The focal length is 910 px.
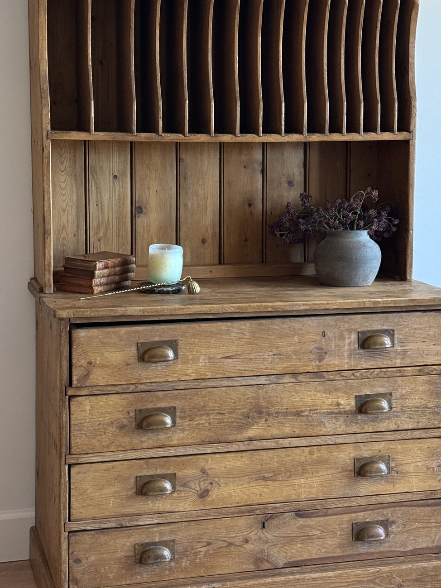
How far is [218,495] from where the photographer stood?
8.01 feet

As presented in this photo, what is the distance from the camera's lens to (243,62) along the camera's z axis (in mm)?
2727

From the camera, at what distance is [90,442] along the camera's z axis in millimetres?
2338

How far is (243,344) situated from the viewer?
7.89 ft

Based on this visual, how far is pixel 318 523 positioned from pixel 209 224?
938 millimetres

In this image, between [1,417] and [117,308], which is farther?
[1,417]

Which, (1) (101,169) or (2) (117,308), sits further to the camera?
(1) (101,169)

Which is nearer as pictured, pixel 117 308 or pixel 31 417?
pixel 117 308

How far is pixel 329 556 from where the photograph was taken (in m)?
2.55

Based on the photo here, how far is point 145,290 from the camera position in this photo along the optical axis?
2.54 m

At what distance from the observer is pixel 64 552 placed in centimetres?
236

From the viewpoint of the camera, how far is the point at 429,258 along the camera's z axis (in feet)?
9.97

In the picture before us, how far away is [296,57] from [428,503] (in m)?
1.33

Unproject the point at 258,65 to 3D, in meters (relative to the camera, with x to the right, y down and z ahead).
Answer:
(0.11, -0.65, 2.59)

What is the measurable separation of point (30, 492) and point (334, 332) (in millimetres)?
1083

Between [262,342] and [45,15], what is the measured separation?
104 cm

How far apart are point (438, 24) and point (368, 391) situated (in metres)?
1.25

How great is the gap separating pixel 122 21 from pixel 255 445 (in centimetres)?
124

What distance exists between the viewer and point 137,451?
2372 millimetres

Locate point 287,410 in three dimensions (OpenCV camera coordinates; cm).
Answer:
(18, 31, 245)

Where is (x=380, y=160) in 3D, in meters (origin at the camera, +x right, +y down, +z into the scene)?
(0.51, -0.43, 2.90)
